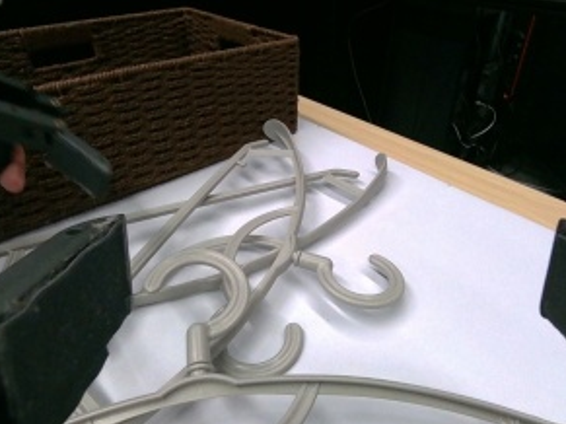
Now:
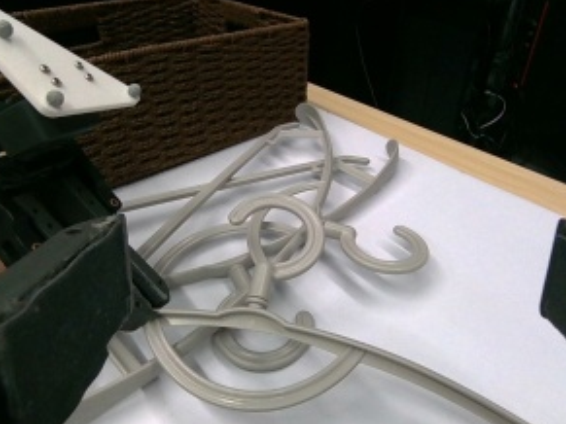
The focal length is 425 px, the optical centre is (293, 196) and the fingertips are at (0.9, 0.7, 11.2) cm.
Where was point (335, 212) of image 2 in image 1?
[321, 228]
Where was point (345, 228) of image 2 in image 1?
[321, 259]
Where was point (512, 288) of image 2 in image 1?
[498, 301]
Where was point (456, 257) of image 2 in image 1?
[442, 270]
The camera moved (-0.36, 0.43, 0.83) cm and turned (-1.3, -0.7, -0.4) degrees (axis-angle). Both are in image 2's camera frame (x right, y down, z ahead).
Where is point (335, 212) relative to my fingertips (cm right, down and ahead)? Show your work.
Same point in image 1: (321, 228)
Lens distortion: small
Without the rotation = (321, 228) rotated by (1.3, 0.7, 0.4) degrees = (326, 219)
Disparity in x = 326 - 335 = -9 px, too small to triangulate
Depth ≈ 36.3 cm
Right of the camera = (x - centre x) * depth / focal length = (335 - 293) * 36.3 / 425 = 3.6 cm
Down from the camera = (y - centre y) * depth / focal length = (212 - 196) * 36.3 / 425 = 1.4 cm
From the fingertips = (right, down, depth) - fingertips = (3.6, 1.4, 36.3) - (0.9, 0.7, 11.2) = (2.7, 0.7, 25.1) cm
Would the fingertips close on that exact spot? no
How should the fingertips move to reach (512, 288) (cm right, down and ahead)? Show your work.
Same point in image 1: (498, 301)
Lens distortion: small
Without the rotation = (498, 301) rotated by (1.3, 0.7, 0.4) degrees = (503, 293)
Disparity in x = 503 - 512 = -9 px, too small to triangulate
Depth ≈ 30.3 cm
Right of the camera ≈ 15.8 cm
Down from the camera ≈ 6.7 cm
From the fingertips = (right, down, depth) - fingertips = (15.8, 6.7, 30.3) - (0.9, 0.7, 11.2) = (14.9, 6.0, 19.1) cm
Would the fingertips close on that exact spot? no
